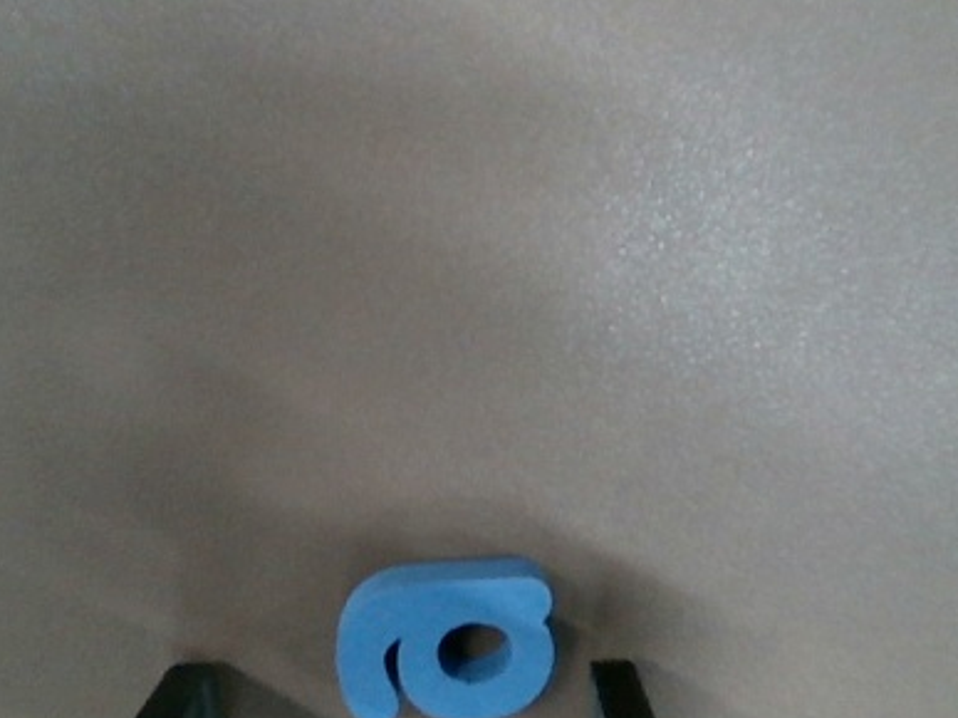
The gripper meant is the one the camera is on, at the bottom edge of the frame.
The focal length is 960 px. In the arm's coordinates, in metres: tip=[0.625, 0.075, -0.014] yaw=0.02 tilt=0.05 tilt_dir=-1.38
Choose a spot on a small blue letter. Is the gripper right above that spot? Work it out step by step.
Small blue letter: at (407, 607)
Where the gripper would land: (403, 701)
Gap right in the picture ~ 0.002 m
Gap up in the picture ~ 0.025 m
Picture right, in the arm's axes = (cos(yaw), sin(yaw)) = (cos(0.02), sin(0.02)) = (1.000, 0.020)
Picture up, in the arm's axes = (-sin(yaw), cos(yaw)) = (-0.020, 1.000)
Move = gap right * picture right + gap up * picture up = 0.002 * (1.000, 0.020) + 0.025 * (-0.020, 1.000) = (0.002, 0.025) m
Target = tip + move = (0.625, 0.075) + (0.002, 0.025) = (0.627, 0.100) m
Distance to move = sqrt(0.002**2 + 0.025**2) = 0.025 m
Lined up (within 0.02 m)? 0.025 >= 0.02, so no
